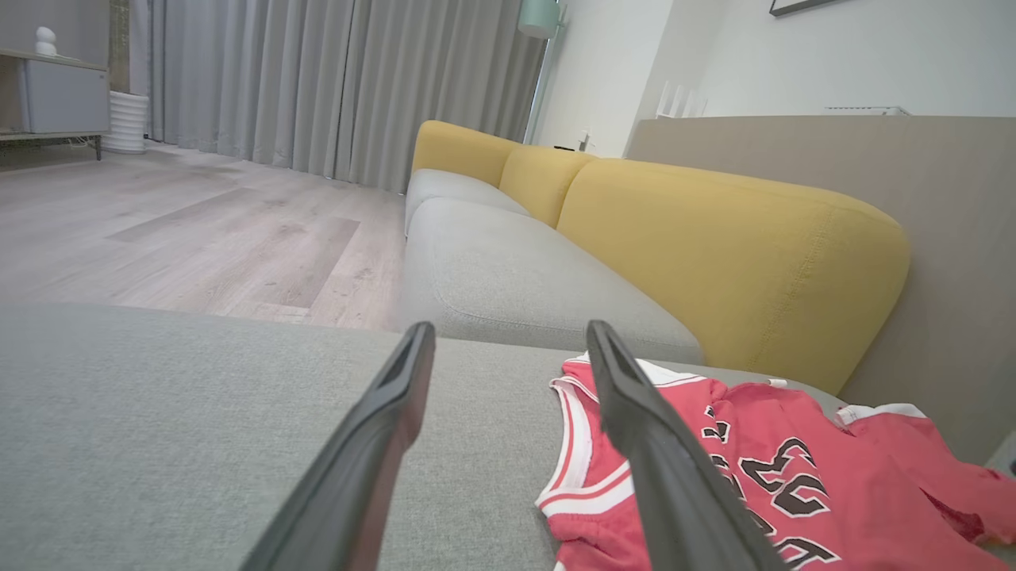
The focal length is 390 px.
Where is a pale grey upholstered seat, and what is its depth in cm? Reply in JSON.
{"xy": [175, 409], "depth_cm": 23.9}
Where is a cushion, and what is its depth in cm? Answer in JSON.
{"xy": [506, 286], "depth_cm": 70.0}
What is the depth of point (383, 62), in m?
3.06
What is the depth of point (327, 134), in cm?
316.2
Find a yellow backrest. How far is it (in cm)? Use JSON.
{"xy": [767, 258], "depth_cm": 72.7}
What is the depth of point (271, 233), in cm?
166.9
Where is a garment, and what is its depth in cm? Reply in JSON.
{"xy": [855, 492], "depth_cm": 30.9}
